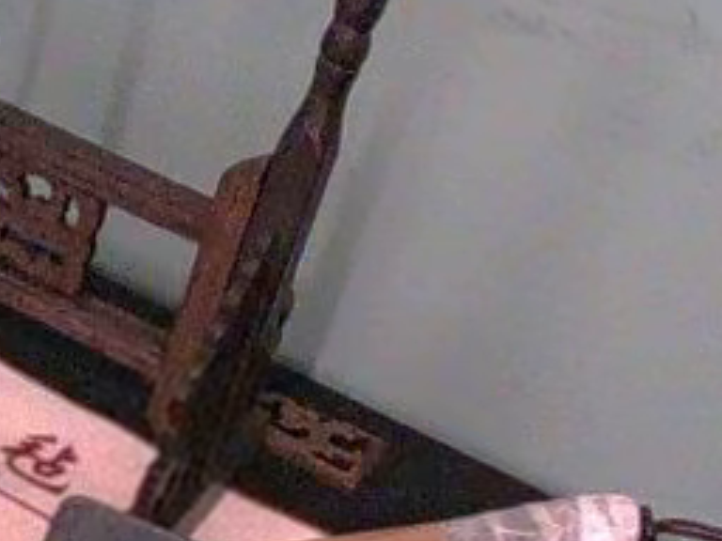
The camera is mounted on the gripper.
- farther from camera: point (509,285) or point (210,367)? Tell me briefly.
- It would be point (509,285).
- Let me know how far beyond point (689,376) point (179,285) sits along the viewing direction. Tell me briefly.
- 63 mm farther.
- Please verify whether the lens is less than 100 mm from point (263,252). (yes/no)
- no
